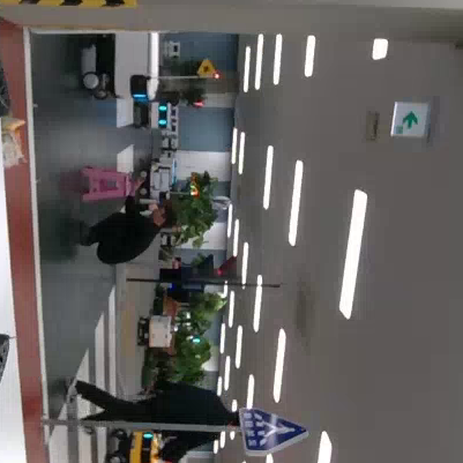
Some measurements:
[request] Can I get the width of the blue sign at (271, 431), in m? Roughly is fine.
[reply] Roughly 0.48 m.
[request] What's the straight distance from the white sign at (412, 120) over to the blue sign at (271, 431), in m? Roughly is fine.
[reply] Roughly 2.45 m.
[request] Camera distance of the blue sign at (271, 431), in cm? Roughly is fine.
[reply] Roughly 341 cm.
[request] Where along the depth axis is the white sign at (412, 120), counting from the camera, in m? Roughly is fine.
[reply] Roughly 3.02 m.
